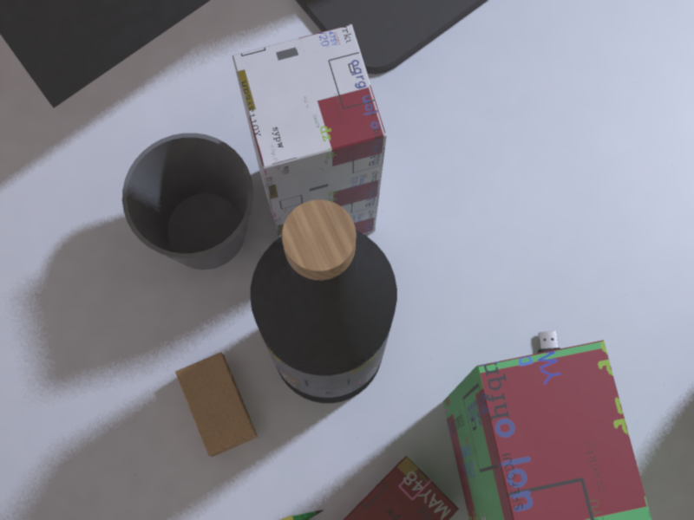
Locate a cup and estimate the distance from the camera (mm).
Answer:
(189, 199), 726 mm

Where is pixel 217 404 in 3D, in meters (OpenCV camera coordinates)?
(-0.086, 0.096, 0.673)

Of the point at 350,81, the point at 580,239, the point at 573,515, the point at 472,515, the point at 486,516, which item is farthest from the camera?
the point at 580,239

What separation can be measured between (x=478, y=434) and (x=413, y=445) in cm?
13.4

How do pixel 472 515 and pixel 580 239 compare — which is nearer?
pixel 472 515

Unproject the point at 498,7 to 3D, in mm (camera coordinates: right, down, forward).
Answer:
(114, -191, 767)

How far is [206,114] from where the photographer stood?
2.446 feet

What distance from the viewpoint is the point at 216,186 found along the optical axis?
713 mm

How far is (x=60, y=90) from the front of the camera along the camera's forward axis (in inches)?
24.88

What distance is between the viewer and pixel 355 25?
2.468 ft

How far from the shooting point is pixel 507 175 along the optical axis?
0.736 metres

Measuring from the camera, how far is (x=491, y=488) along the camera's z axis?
553 mm

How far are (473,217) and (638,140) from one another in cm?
13.5

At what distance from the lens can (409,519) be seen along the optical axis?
25.24 inches

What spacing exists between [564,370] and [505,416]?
39mm

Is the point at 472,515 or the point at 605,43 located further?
the point at 605,43

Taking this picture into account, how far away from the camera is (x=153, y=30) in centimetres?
64.7

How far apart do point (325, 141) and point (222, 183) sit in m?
0.183
